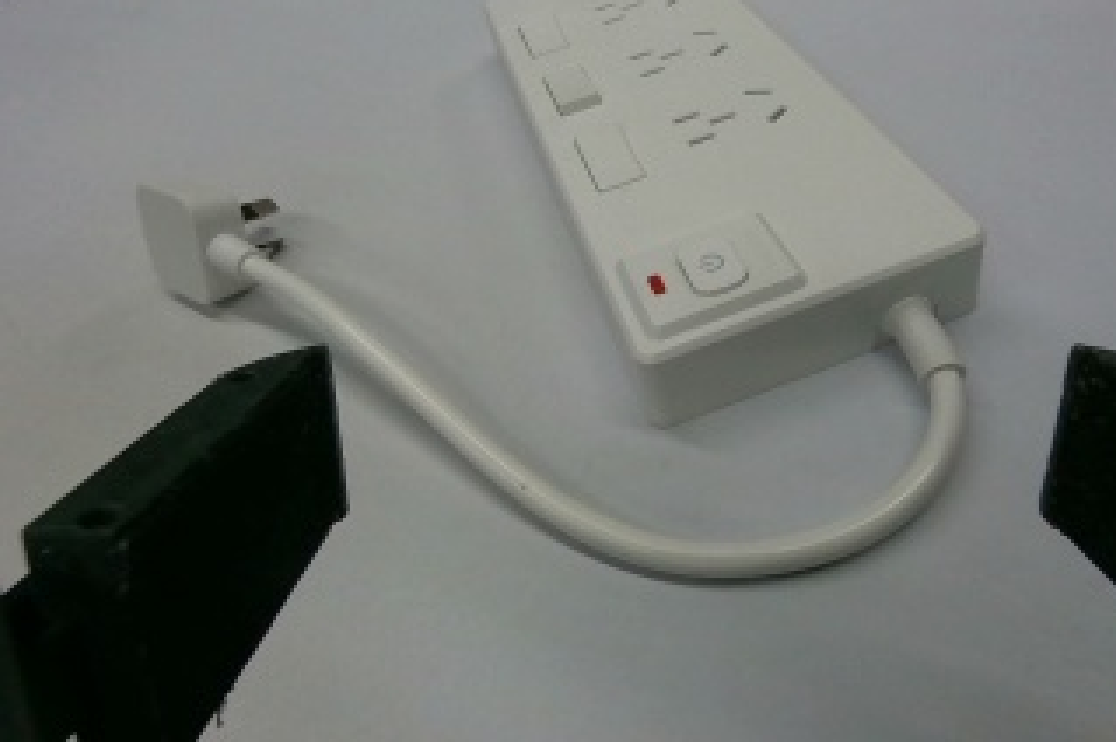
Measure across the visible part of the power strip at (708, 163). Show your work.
True span ≈ 8.5 cm
Edge pixels: (573, 219), (851, 106)
Span in pixels = √((851 − 573)² + (219 − 106)²) = 300 px
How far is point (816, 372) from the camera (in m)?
0.185
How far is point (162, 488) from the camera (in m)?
0.063
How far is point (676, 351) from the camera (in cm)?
16.9
